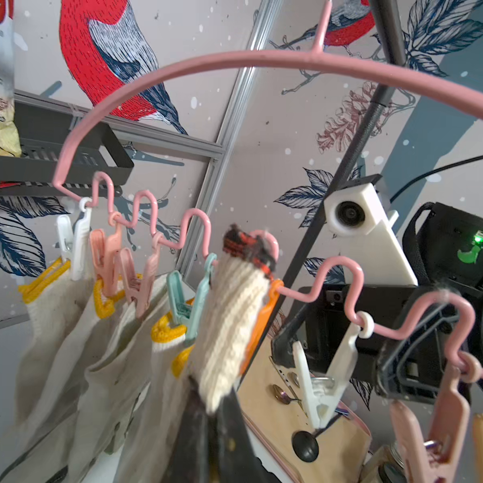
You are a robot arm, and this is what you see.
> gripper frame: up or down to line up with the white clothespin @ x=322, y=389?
down
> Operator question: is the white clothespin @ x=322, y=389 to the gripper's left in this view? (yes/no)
No.
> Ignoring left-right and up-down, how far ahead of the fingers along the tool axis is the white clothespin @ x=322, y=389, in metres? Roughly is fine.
0.07
